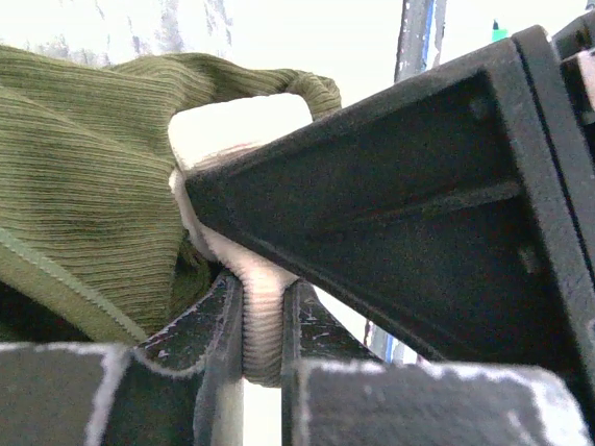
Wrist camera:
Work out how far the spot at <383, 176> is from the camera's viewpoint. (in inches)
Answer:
3.6 in
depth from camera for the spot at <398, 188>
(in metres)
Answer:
0.090 m
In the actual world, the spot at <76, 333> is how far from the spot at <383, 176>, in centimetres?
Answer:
6.7 cm
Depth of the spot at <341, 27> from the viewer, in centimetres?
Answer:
22.2 cm
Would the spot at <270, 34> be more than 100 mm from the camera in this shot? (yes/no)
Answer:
yes
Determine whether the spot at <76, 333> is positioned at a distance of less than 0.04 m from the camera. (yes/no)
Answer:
no
